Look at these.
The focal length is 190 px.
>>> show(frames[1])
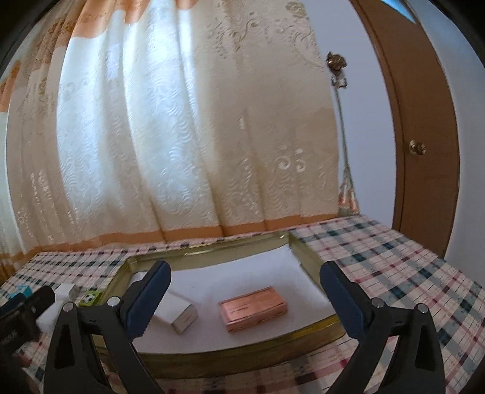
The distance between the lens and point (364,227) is 38.5 cm.
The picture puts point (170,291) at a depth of 25.0 cm.
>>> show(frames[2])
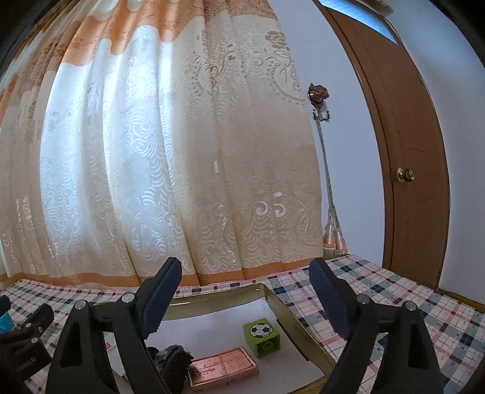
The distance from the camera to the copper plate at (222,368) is 14.2 cm.
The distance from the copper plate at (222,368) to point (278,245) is 29.1 cm.
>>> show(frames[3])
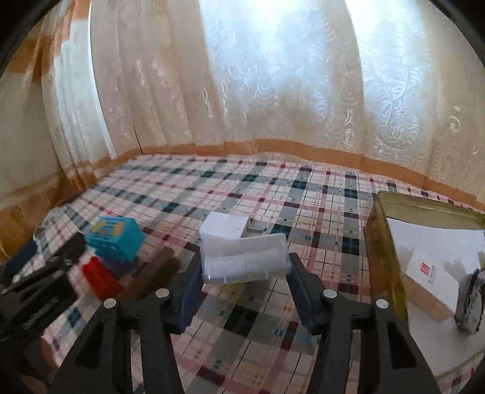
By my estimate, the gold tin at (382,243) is 13.2 cm from the camera.
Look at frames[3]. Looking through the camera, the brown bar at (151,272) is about 14.9 cm away.
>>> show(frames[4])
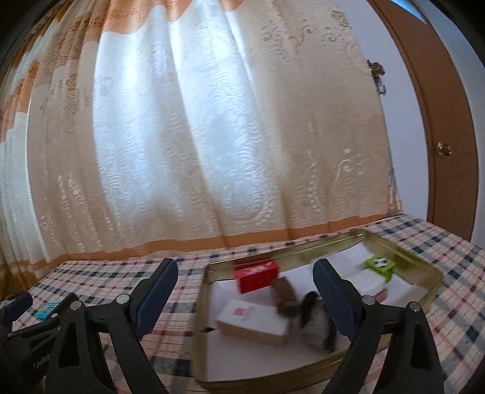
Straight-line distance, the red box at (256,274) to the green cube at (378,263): 18.1 cm.
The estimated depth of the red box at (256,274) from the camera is 25.3 cm.
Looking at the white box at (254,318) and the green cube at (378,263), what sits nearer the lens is the white box.
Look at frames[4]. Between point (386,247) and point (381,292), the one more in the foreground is point (381,292).
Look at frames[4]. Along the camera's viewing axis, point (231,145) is 36.3 cm out.
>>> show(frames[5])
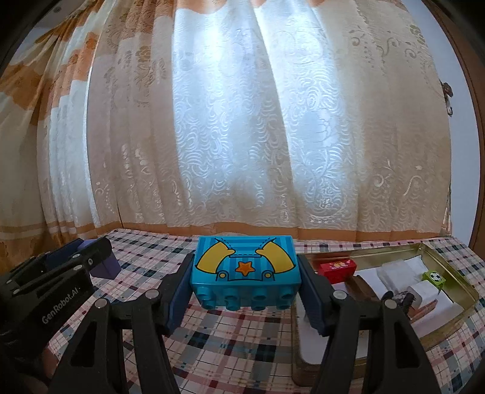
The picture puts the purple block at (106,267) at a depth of 13.1 cm.
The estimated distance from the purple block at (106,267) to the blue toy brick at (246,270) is 13.4 cm.
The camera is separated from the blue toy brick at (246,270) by 10.1 cm.
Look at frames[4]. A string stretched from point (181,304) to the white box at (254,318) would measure 14.2 cm.
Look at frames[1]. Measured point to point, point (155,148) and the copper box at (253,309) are 36.1 cm apart.
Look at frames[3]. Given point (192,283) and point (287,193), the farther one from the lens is point (287,193).
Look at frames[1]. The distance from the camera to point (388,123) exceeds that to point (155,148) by 10.3 cm.
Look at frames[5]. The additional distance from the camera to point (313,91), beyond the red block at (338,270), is 6.3 cm.
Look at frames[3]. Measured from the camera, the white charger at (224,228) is 19.4 cm away.
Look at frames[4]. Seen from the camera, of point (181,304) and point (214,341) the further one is point (181,304).
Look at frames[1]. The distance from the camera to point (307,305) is 20.1 cm.
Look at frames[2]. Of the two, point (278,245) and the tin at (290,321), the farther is point (278,245).
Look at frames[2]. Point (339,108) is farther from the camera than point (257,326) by 28.0 cm.
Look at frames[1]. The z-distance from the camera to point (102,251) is 39.8 cm.
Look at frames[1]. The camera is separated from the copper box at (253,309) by 19.0 cm.
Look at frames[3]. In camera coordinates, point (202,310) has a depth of 14.3 cm.
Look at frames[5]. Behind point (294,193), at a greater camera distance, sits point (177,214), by 8.3 cm.
